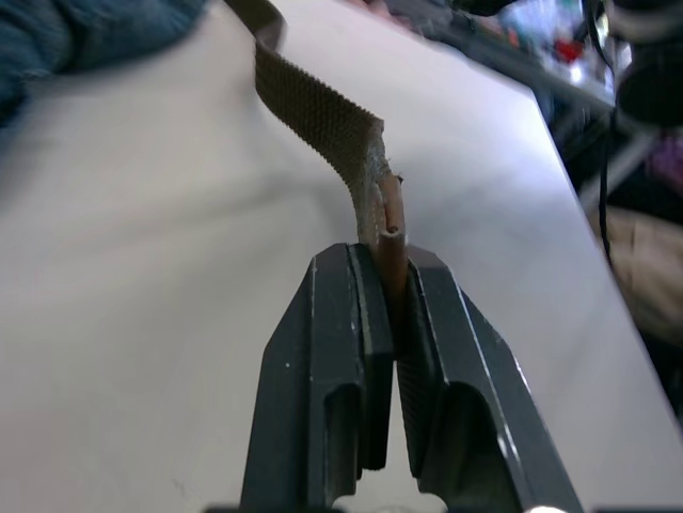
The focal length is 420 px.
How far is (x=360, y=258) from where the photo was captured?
7.8cm

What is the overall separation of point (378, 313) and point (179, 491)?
7.2 centimetres

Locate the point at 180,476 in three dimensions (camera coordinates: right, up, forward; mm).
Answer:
(-38, -54, 101)

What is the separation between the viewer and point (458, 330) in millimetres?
64

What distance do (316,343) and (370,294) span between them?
0.041 ft

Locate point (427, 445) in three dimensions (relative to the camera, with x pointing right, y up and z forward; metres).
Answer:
(0.014, -0.030, 0.065)

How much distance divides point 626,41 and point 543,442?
12.52 inches

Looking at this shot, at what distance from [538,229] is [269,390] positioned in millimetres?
260

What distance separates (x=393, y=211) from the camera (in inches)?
3.02

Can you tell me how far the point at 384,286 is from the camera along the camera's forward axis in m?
0.07

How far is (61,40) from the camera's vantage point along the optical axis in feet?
0.73

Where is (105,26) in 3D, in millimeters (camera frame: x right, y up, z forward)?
(-138, 136, 247)

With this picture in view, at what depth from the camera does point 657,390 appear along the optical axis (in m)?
0.20

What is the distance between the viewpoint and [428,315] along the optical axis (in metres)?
0.07

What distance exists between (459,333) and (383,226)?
0.02 metres

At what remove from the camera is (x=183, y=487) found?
99 millimetres

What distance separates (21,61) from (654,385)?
1.129ft

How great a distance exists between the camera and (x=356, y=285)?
0.234 feet
